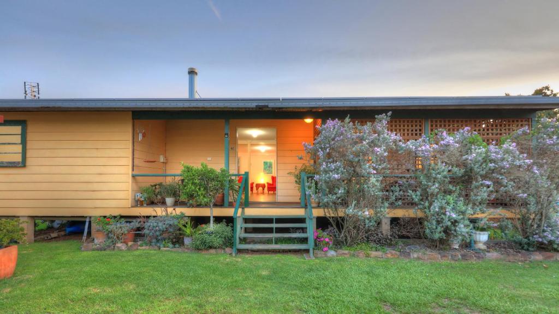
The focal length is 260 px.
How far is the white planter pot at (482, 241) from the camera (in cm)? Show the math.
Edges: (481, 231), (481, 249)
True size ≈ 32.6 cm
Size in pixels = 249 - 231 = 18 px
Depth = focal length * true size / size in pixels = 260 * 32.6 / 18 = 470.9 cm
